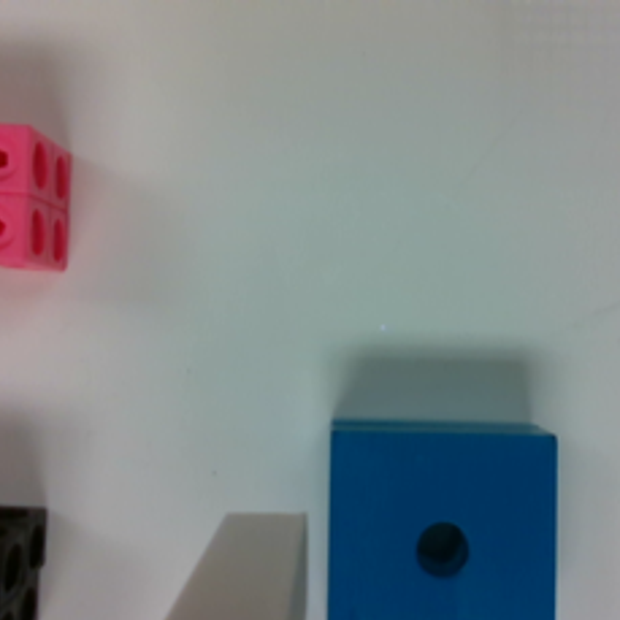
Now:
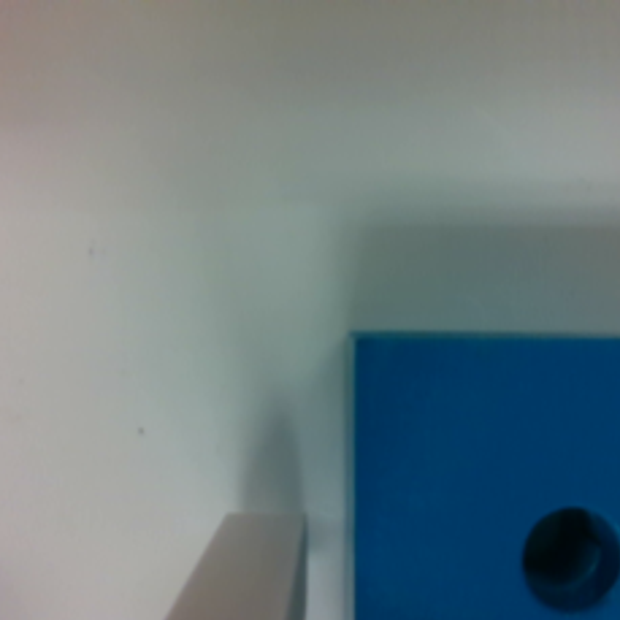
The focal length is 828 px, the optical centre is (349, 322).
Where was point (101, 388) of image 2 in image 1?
[191, 448]
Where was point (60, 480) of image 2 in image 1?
[167, 500]
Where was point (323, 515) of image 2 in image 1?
[316, 524]
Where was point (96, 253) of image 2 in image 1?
[190, 371]
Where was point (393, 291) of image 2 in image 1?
[359, 395]
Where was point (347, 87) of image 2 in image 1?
[334, 278]
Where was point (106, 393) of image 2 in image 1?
[194, 451]
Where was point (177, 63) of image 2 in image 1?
[238, 265]
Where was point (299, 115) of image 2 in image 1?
[306, 294]
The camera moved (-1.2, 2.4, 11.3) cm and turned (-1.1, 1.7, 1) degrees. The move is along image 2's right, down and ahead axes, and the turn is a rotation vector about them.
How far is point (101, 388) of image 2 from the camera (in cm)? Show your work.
Same point in image 1: (191, 448)
Lens distortion: small
Without the rotation = (191, 448) rotated by (1.1, -1.7, -1) degrees = (168, 435)
Shift in x = 168 - 101 = 67 px
Pixels from centre = 168 - 349 = -181 px
Depth = (focal length · move right - pixels from centre · move ahead) / shift = (828 · (-1.2) - (-181) · 11.3) / 67 = (-993.6 - (-2045.3)) / 67 = 1051.7 / 67 = 15.7 cm
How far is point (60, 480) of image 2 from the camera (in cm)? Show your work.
Same point in image 1: (167, 500)
Lens distortion: small
Without the rotation = (167, 500) rotated by (1.1, -1.7, -1) degrees = (145, 488)
Shift in x = 145 - 60 = 85 px
Pixels from centre = 145 - 349 = -204 px
Depth = (focal length · move right - pixels from centre · move ahead) / shift = (828 · (-1.2) - (-204) · 11.3) / 85 = (-993.6 - (-2305.2)) / 85 = 1311.6 / 85 = 15.4 cm
